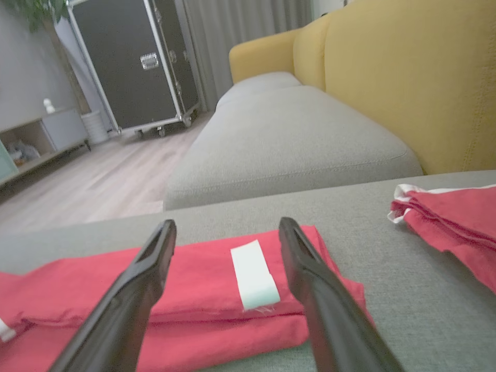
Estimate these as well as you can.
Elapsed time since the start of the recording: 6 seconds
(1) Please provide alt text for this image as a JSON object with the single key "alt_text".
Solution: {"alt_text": "Two dark gripper fingers above red fabric on a grey and yellow sofa, with a black wheeled case in the background."}
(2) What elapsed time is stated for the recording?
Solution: The stated elapsed time is 6 seconds.
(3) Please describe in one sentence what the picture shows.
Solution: A gripper with two dark fingers is positioned over red fabric on a grey cushioned surface, with a yellow sofa back, a black case on wheels and a grey curtain in the background.
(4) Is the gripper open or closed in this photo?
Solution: The gripper is open, with a visible gap between its two fingers.
(5) Determine the physical width of the thing @ [252, 276]. [inches] Round it.
Solution: 1
